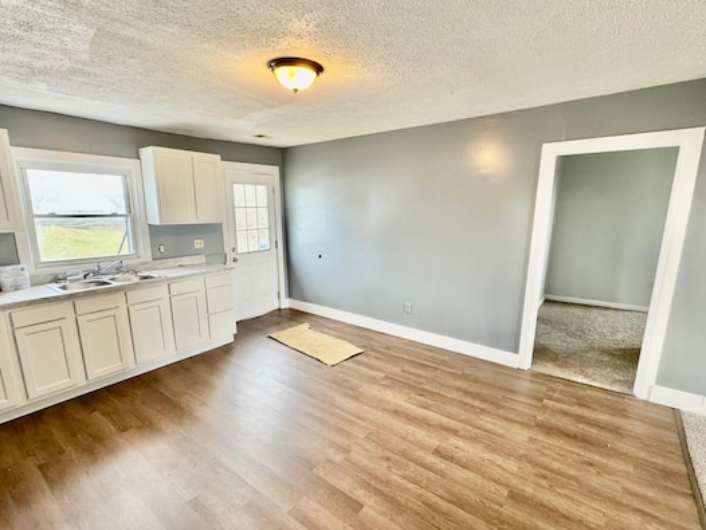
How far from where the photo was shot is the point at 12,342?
93.4 inches

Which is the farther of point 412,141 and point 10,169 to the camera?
point 412,141

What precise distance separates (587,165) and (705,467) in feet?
15.4

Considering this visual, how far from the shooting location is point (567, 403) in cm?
287

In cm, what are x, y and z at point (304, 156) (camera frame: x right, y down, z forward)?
(-73, -155, 494)

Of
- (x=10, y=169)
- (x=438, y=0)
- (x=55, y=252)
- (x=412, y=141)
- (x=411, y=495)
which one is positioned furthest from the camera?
(x=412, y=141)

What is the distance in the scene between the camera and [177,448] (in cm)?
222

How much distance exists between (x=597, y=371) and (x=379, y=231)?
2712 mm

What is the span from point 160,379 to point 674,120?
4759 millimetres

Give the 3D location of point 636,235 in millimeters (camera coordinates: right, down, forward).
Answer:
(4243, -424, 5349)

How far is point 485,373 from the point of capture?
337 cm

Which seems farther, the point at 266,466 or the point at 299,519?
the point at 266,466

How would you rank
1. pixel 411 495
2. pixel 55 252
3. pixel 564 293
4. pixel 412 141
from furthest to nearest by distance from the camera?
pixel 564 293, pixel 412 141, pixel 55 252, pixel 411 495

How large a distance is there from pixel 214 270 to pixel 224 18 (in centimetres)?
268

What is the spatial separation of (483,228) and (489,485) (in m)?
2.35

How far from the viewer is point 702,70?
2377 mm

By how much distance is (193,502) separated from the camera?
71.0 inches

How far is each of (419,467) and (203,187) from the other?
3.58 meters

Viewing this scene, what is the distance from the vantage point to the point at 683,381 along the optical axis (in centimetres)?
278

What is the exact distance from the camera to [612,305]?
563 centimetres

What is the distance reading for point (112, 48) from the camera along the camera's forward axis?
6.07ft

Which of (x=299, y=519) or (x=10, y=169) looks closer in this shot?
(x=299, y=519)

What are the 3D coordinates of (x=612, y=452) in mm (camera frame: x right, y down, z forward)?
(1720, 1259, 2291)
